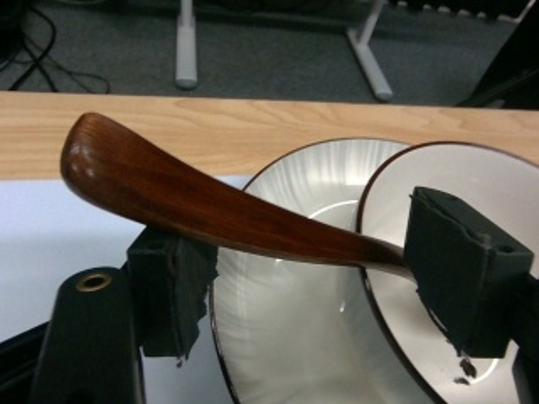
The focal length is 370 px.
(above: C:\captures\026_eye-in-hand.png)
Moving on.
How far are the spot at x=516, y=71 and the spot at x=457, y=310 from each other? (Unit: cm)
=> 143.6 cm
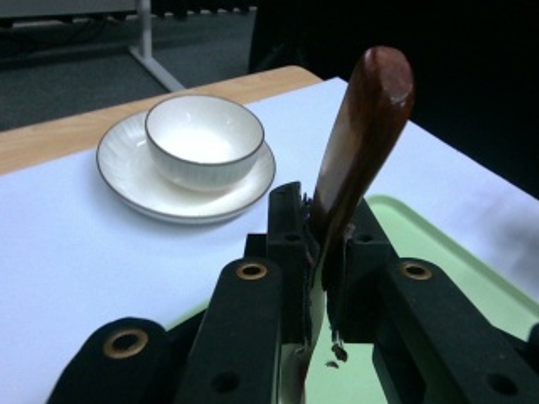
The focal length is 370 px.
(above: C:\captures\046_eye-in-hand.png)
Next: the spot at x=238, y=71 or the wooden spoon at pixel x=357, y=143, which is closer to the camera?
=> the wooden spoon at pixel x=357, y=143
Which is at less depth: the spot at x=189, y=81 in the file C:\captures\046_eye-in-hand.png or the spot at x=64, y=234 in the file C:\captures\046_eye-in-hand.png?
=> the spot at x=64, y=234 in the file C:\captures\046_eye-in-hand.png
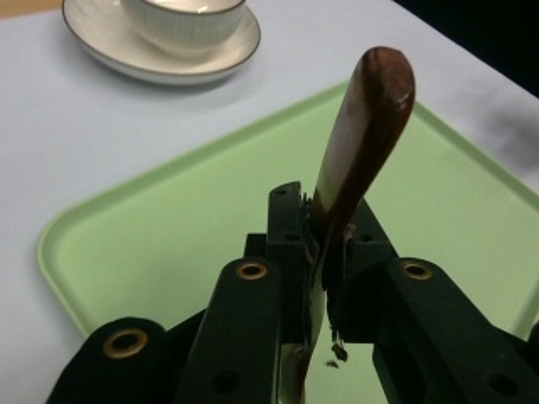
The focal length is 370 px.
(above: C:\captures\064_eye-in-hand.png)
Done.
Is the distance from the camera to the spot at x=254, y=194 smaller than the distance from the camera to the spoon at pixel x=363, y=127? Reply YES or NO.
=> NO
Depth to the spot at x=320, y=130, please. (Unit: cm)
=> 35.1 cm
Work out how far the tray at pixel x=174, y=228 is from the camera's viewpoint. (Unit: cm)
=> 25.6 cm
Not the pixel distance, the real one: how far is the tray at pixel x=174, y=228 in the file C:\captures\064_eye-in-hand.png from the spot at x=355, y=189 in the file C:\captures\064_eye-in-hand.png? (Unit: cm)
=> 20.4 cm
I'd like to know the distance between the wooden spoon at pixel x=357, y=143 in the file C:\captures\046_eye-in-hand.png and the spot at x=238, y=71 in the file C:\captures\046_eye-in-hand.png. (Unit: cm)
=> 202.5 cm
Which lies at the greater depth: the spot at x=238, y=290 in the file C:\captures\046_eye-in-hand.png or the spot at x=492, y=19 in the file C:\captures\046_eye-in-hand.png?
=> the spot at x=492, y=19 in the file C:\captures\046_eye-in-hand.png
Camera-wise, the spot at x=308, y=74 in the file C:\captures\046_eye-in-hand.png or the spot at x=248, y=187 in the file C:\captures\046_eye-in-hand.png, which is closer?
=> the spot at x=248, y=187 in the file C:\captures\046_eye-in-hand.png
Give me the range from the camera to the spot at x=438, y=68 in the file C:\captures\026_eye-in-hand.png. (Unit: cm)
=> 164.8 cm
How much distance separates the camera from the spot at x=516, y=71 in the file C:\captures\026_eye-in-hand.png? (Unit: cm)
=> 119.2 cm
